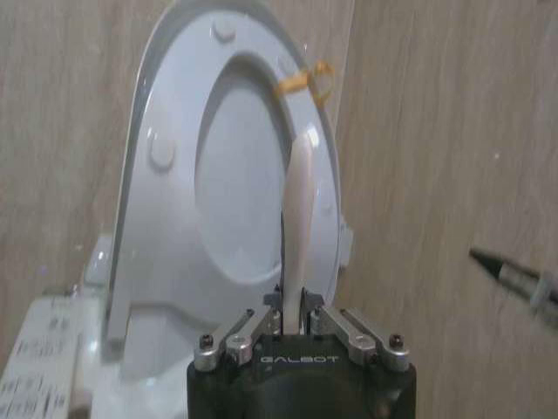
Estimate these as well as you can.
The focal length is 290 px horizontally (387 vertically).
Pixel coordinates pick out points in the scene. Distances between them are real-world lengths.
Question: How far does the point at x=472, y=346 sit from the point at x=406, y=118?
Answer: 469 millimetres.

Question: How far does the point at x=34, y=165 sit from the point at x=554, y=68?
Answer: 1043 millimetres.

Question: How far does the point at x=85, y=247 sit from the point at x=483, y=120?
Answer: 923 millimetres.

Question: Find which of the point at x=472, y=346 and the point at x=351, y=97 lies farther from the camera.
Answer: The point at x=351, y=97.

